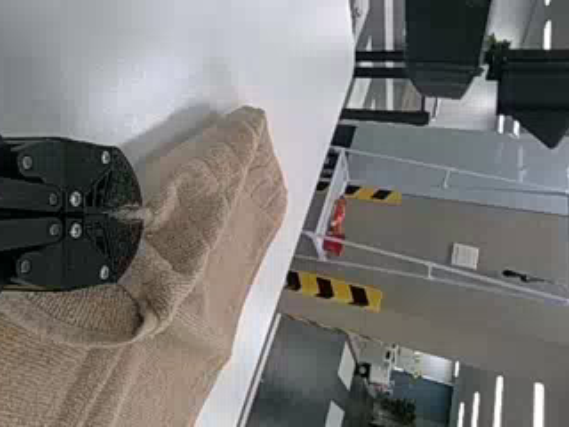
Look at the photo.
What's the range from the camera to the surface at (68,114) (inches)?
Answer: approx. 8.0 in
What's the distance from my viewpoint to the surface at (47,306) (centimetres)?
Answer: approx. 18.8 cm
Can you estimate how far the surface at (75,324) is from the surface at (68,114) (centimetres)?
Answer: approx. 11.2 cm
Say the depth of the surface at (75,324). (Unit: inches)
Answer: approx. 7.8 in
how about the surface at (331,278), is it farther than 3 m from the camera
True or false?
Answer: false
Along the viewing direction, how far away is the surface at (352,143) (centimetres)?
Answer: approx. 256.3 cm
